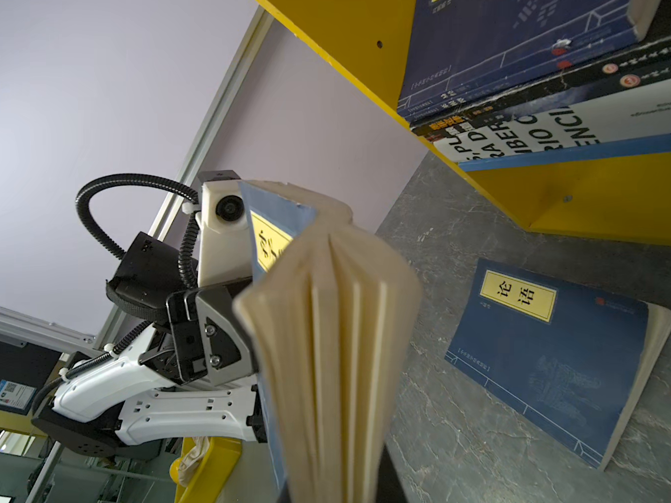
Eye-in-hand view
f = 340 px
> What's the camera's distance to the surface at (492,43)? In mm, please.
220
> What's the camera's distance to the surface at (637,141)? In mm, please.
207
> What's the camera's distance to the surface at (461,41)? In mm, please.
251
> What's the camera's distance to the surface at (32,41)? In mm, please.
539
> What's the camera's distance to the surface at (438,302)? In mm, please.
489
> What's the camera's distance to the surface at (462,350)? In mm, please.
406
